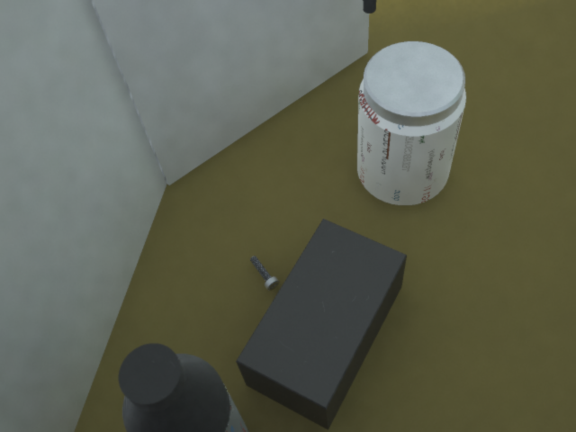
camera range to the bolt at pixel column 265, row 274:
21 inches
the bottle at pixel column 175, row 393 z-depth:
12 inches
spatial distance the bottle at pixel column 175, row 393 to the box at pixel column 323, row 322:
6 inches
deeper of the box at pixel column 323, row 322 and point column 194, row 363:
The box at pixel column 323, row 322
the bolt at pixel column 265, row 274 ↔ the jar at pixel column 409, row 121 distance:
6 inches
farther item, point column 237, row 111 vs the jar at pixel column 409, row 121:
Point column 237, row 111
